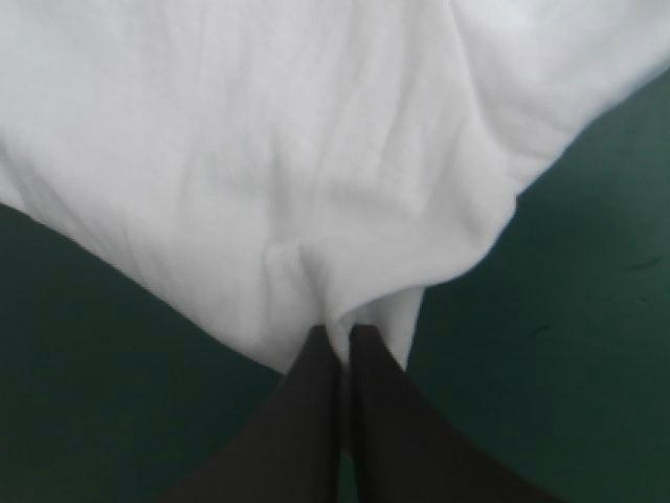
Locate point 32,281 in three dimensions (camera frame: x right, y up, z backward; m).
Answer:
(-0.107, -0.019, -0.185)

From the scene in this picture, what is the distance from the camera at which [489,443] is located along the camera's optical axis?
0.543ft

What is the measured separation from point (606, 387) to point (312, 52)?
0.125 meters

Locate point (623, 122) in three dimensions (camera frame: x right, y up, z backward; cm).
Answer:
(7.1, 2.6, -12.8)

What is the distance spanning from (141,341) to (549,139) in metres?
0.146

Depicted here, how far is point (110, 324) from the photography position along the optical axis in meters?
0.184

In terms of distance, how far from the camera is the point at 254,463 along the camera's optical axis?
0.068 meters

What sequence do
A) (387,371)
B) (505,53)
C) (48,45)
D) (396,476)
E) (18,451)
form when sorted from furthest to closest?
(18,451) → (48,45) → (505,53) → (387,371) → (396,476)

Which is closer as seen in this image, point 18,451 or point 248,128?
point 248,128

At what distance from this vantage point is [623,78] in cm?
11.8

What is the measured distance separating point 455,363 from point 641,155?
7.7 centimetres

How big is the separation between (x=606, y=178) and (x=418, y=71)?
5.6cm

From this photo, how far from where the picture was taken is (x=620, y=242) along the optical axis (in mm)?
138

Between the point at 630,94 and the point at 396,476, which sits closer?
the point at 396,476

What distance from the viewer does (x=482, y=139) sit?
12.5cm

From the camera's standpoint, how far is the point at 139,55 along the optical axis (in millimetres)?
147

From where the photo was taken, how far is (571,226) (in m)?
0.139

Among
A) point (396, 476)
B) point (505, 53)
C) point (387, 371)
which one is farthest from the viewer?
point (505, 53)

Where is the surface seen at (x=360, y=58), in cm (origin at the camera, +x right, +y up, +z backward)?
(0.7, 4.2, -13.0)

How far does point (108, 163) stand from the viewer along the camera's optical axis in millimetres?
153

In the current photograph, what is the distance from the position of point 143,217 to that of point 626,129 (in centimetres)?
13.2

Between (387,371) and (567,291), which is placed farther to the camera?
(567,291)

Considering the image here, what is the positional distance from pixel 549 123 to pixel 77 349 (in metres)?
0.174
